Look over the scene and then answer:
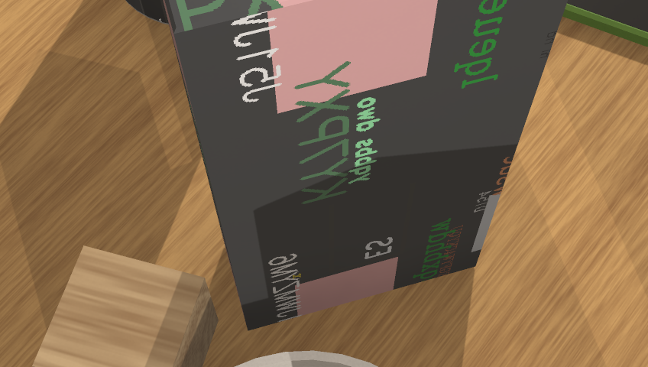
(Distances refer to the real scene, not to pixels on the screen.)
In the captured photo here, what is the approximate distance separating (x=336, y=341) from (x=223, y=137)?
141mm

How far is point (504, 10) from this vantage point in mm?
213

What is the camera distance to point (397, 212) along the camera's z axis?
11.55 inches

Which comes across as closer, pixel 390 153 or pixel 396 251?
pixel 390 153

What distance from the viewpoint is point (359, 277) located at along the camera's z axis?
332 millimetres

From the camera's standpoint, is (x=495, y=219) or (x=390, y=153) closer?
(x=390, y=153)

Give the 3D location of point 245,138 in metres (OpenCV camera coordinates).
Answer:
(-0.019, -0.011, 0.228)

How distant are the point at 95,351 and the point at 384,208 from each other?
0.333ft

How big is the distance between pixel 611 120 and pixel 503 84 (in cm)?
16.1

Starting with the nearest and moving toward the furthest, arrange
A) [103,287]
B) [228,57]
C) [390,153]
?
1. [228,57]
2. [390,153]
3. [103,287]

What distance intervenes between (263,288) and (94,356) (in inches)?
2.26

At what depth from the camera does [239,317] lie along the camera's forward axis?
1.150 ft

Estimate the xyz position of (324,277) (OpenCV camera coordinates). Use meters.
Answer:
(0.000, 0.031, 0.323)

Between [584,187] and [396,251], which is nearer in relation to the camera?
[396,251]

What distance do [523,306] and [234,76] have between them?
18.6 cm

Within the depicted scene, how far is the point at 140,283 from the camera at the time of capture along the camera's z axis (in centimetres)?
31.2

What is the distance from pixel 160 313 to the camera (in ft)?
1.007

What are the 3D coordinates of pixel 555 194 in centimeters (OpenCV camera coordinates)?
(8.9, 0.4, 37.2)

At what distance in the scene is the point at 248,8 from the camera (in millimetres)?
188

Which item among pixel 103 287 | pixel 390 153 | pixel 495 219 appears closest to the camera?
pixel 390 153

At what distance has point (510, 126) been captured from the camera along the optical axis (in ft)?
0.866

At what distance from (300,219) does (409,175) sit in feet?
0.111

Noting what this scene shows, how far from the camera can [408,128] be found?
248mm
